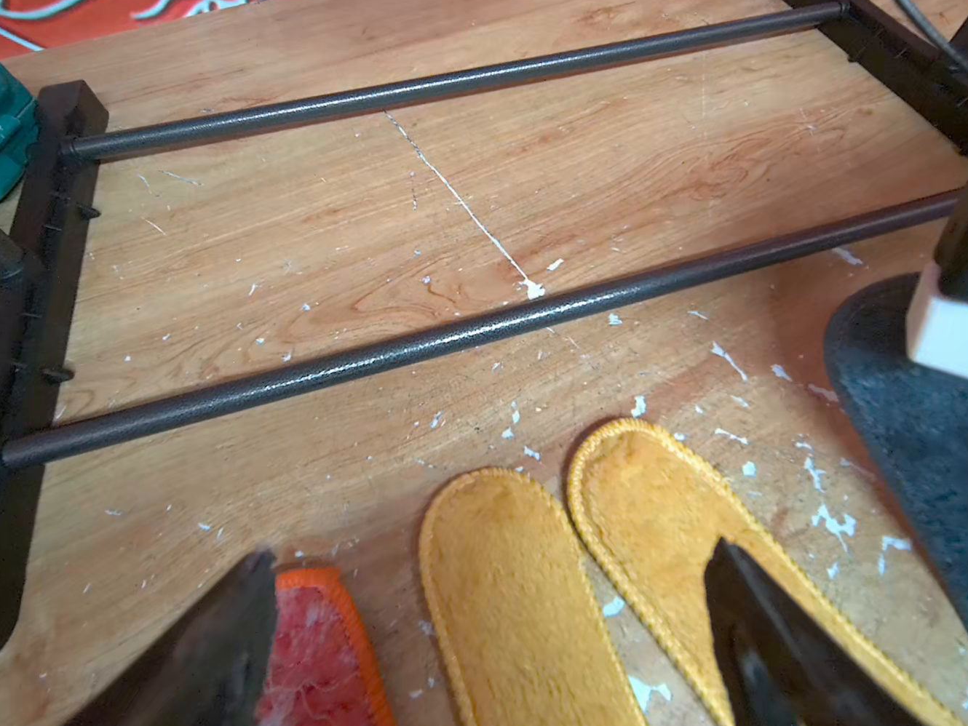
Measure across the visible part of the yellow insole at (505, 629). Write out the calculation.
Physical span ~ 5.9 cm
Edges: (441, 654), (594, 597)
Apparent span = sqrt((594 - 441)**2 + (654 - 597)**2) = 163 px
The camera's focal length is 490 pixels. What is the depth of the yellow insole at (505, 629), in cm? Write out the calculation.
Depth = focal length * physical span / apparent span = 490 * 5.9 / 163 = 17.7 cm
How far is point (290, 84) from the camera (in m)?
0.36
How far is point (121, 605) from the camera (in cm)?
18.3
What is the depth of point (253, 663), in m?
0.09
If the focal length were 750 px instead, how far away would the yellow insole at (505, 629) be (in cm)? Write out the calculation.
Depth = focal length * physical span / apparent span = 750 * 5.9 / 163 = 27.1 cm
